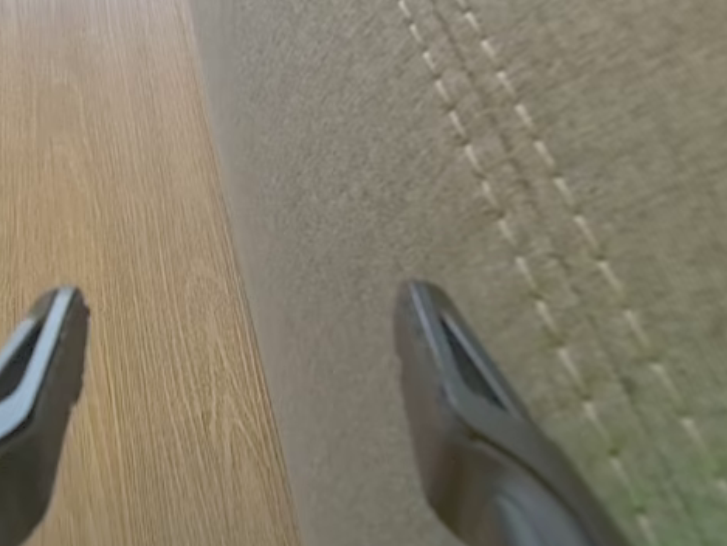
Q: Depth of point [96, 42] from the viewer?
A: 57.6 cm
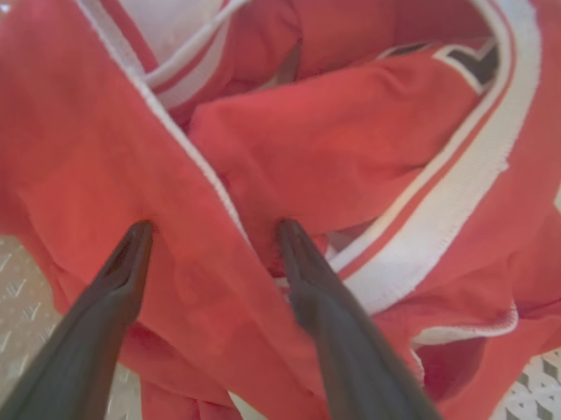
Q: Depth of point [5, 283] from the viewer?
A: 12.8 cm
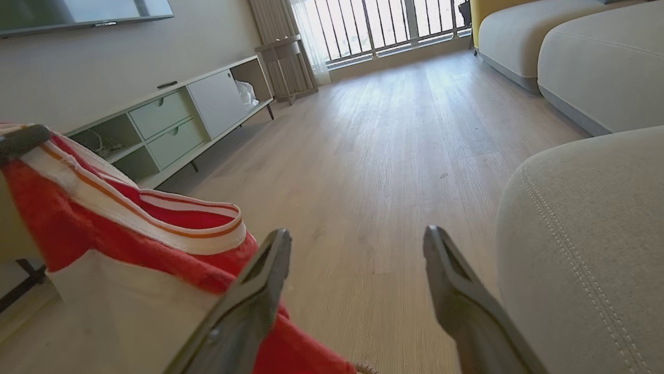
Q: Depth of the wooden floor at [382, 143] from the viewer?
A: 161.9 cm
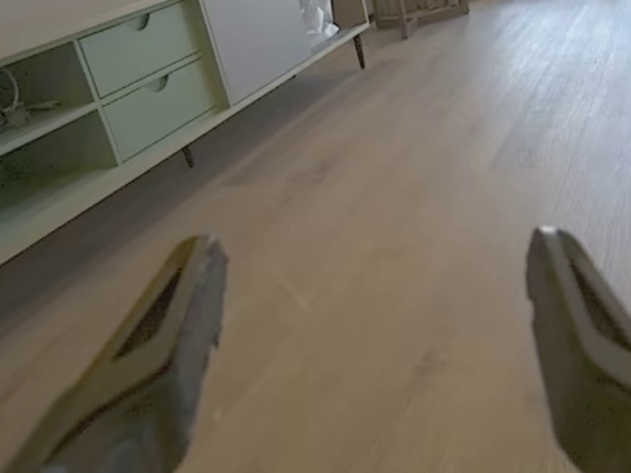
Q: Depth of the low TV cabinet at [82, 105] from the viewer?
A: 166.1 cm
